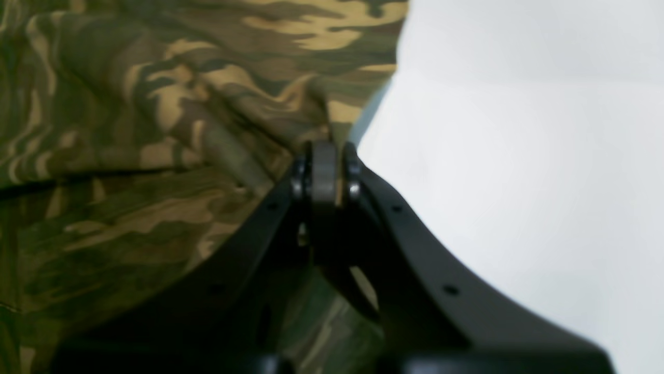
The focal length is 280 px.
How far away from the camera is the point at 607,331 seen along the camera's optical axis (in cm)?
16.8

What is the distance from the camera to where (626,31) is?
0.17 meters

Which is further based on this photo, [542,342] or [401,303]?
[401,303]

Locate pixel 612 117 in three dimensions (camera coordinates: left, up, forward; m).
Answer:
(-0.167, 0.042, 0.167)

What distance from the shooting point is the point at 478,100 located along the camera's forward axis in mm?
169

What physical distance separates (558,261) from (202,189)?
0.686ft

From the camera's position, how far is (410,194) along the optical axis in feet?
0.56

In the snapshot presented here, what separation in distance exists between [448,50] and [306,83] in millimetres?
89

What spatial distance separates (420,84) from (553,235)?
120 millimetres

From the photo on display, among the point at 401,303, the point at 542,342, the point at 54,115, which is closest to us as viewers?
the point at 542,342

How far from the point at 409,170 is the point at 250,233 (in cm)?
11.9

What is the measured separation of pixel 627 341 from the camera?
0.549 ft

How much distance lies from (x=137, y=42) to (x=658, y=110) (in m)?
0.30

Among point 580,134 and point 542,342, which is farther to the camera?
point 580,134

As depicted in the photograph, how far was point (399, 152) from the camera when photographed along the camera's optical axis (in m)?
0.17

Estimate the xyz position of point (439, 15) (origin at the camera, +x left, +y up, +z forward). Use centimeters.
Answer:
(-6.3, 10.3, 16.9)

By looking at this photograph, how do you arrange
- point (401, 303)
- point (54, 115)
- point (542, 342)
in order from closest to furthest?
point (542, 342) < point (401, 303) < point (54, 115)

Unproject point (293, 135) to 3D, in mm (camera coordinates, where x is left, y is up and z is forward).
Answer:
(19, 26, 141)

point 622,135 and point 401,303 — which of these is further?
point 622,135

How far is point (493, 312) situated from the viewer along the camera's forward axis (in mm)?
51

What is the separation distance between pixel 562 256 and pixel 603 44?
12.9 cm

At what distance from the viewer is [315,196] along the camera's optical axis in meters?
0.10

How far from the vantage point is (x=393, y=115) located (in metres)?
0.17
